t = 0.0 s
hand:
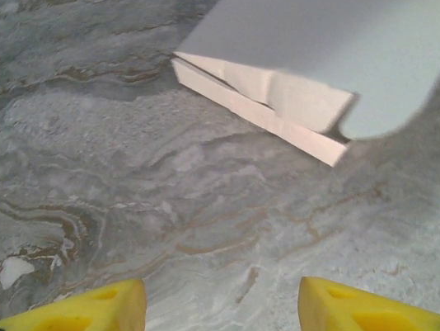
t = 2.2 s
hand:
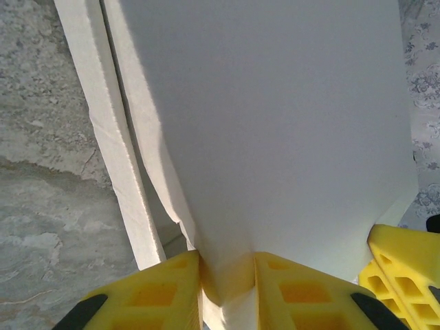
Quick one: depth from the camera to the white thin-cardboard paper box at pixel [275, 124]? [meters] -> The distance between the camera and the white thin-cardboard paper box at pixel [275, 124] comes out to 0.107m.
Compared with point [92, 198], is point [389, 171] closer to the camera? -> Nope
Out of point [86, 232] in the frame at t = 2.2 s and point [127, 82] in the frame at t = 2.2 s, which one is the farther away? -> Measured from the camera, the farther of point [86, 232] in the frame at t = 2.2 s and point [127, 82] in the frame at t = 2.2 s is point [86, 232] in the frame at t = 2.2 s.
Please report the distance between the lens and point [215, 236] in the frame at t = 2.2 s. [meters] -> The distance between the camera and point [215, 236] in the frame at t = 2.2 s comes out to 0.088m.
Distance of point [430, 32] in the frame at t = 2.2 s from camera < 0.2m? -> Nope
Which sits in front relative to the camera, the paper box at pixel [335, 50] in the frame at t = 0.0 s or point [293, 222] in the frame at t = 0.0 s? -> Between the paper box at pixel [335, 50] in the frame at t = 0.0 s and point [293, 222] in the frame at t = 0.0 s, the one more in the foreground is the paper box at pixel [335, 50] in the frame at t = 0.0 s.
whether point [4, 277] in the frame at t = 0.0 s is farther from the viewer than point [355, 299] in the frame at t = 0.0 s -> Yep
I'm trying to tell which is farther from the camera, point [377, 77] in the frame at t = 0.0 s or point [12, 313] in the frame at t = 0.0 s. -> For point [377, 77] in the frame at t = 0.0 s versus point [12, 313] in the frame at t = 0.0 s, the deeper object is point [12, 313] in the frame at t = 0.0 s.
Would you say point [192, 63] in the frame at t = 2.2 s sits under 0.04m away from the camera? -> Nope
